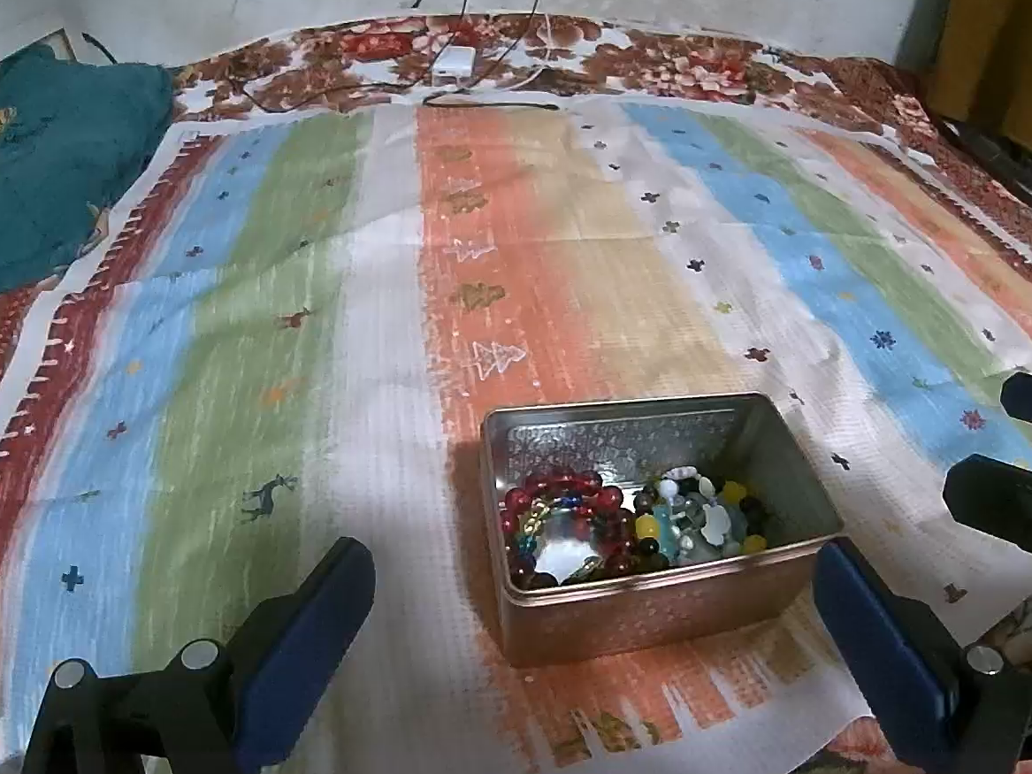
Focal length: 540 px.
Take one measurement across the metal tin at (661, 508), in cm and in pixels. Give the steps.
Real span ~ 11.1 cm
Edge pixels: (650, 399), (676, 640)
Span in the image = sqrt((676 - 650)**2 + (640 - 399)**2) = 242 px
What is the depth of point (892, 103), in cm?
101.8
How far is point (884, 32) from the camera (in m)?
1.078
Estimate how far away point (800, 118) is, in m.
0.921
